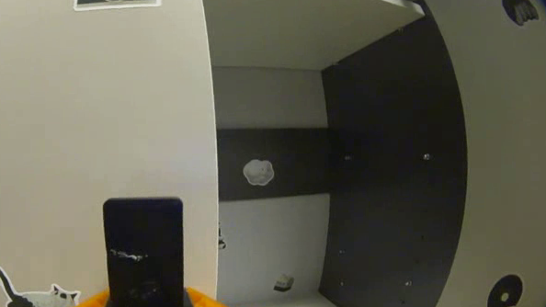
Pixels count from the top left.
**Distance of the spot at (351, 1) from the lens? I need it in cm.**
25.2

**distance from camera to the spot at (20, 242)? I need it in cm.**
10.1

**Report the depth value at the spot at (306, 23). I need it in cm.**
30.7

